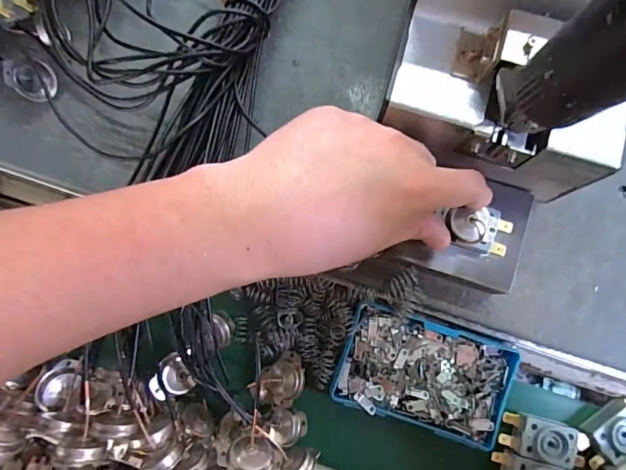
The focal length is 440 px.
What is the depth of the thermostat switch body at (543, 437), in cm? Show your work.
Edge pixels: (502, 422), (589, 445)
True span ≈ 6.3 cm
Apparent span = √((589 - 502)² + (445 - 422)²) = 90 px
Depth = focal length · true span / apparent span = 440 · 6.3 / 90 = 30.8 cm
